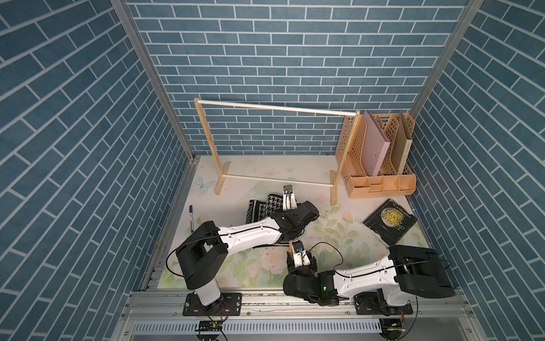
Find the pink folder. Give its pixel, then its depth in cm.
(376, 144), 89.0 cm
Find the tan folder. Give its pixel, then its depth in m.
(403, 140), 0.901 m
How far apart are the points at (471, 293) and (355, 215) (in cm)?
46.9
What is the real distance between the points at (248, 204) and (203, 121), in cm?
42.5
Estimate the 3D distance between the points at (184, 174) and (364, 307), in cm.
108.5
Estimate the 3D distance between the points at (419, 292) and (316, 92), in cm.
82.7
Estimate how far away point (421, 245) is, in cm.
90.5
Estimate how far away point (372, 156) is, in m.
0.96
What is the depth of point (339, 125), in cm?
110.2
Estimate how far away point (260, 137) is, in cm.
117.6
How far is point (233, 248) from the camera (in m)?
0.47
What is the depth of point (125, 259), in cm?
74.6
